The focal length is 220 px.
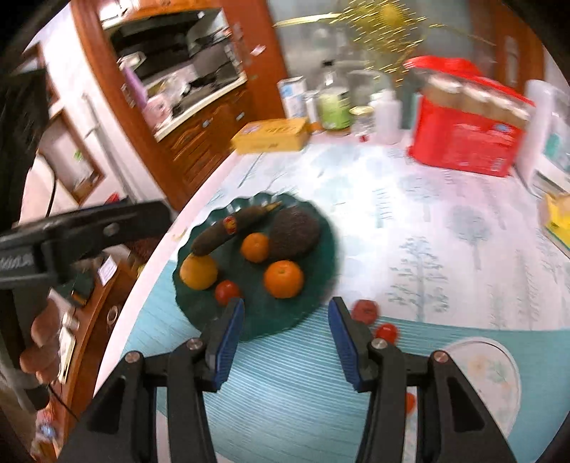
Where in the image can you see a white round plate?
(488, 374)

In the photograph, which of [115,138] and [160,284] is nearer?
[160,284]

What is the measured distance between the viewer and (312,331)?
0.773 feet

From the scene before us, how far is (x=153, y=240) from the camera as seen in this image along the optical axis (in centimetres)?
120.2

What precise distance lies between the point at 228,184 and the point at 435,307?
0.442 m

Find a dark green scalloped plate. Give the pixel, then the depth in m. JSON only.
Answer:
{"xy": [271, 321], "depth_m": 0.238}

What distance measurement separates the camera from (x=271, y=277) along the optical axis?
24.7 centimetres

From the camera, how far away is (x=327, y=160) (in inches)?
16.81

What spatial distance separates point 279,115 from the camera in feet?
1.891

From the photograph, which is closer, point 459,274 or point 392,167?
point 459,274

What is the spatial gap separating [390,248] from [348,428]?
232 millimetres

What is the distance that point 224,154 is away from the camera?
1.515 meters

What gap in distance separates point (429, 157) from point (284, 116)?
1.408ft

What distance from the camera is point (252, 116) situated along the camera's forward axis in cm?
173.0

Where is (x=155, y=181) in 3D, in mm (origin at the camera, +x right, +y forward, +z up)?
(-726, 1018, 353)

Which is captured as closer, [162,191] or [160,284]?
[160,284]

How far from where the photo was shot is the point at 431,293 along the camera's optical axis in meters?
0.223

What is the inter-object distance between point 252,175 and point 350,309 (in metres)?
0.340

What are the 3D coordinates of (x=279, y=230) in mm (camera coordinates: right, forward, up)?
(-9, 264, 18)
